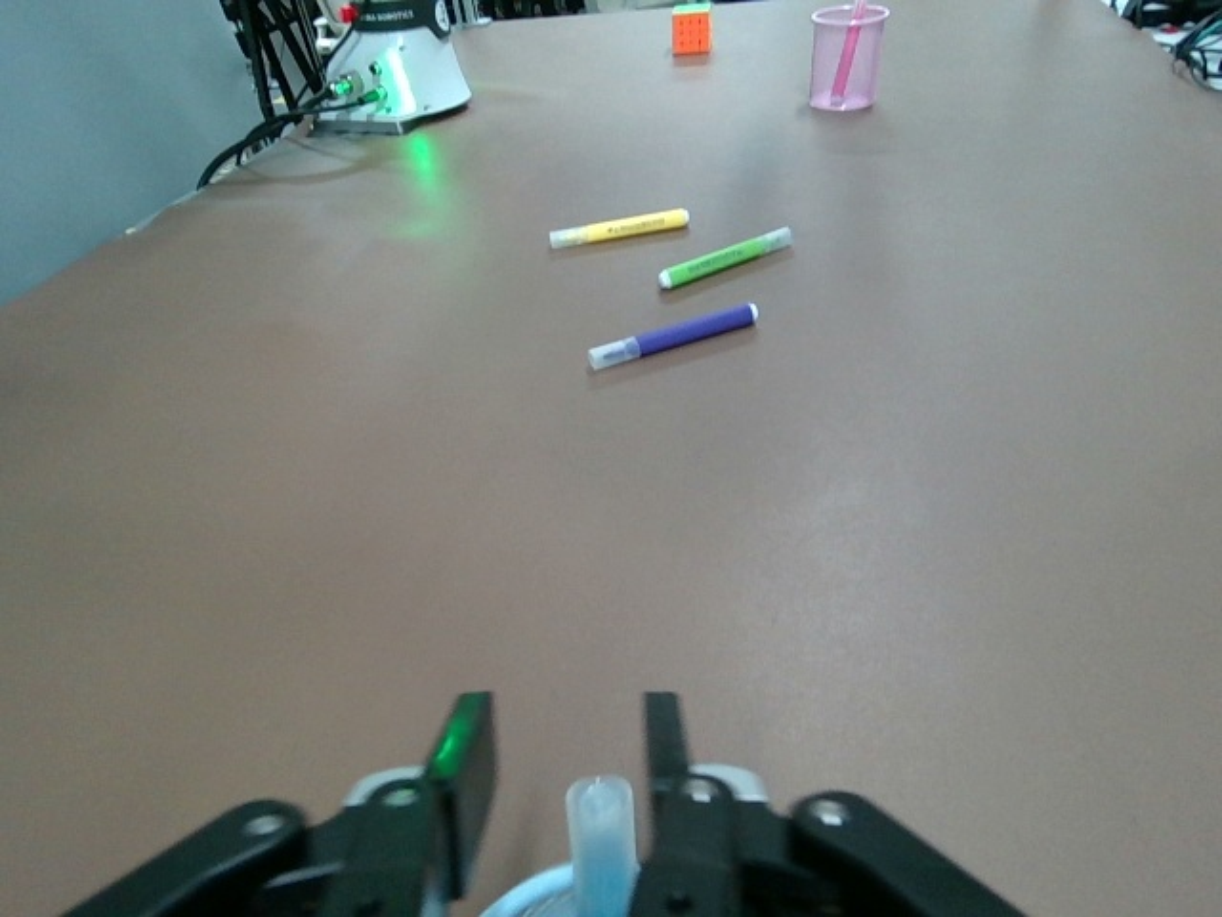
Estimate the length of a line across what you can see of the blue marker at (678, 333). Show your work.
Actual span: about 13.2 cm
Edge pixels: (589, 360), (757, 311)
Span in the image = sqrt((757 - 589)^2 + (360 - 311)^2) = 175 px
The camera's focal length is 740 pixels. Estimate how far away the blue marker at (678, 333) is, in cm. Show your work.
Depth = focal length * actual span / span in the image = 740 * 13.2 / 175 = 55.8 cm
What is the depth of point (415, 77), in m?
1.003
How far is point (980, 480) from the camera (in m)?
0.410
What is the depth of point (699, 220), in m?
0.706
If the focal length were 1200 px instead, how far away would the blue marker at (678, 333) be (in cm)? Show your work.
Depth = focal length * actual span / span in the image = 1200 * 13.2 / 175 = 90.5 cm
